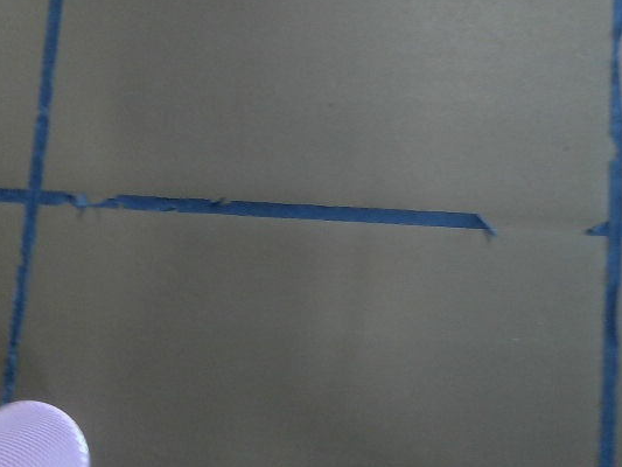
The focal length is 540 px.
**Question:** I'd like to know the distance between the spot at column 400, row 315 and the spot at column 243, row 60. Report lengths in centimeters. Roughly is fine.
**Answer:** I get 21 centimeters.

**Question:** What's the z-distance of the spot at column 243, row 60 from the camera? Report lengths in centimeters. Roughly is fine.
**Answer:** About 38 centimeters from the camera.

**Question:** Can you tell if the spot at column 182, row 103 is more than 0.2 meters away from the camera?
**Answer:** Yes

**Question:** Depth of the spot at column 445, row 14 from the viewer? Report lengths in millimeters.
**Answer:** Estimated at 371 millimeters.

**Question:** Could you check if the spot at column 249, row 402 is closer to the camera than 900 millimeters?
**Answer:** Yes

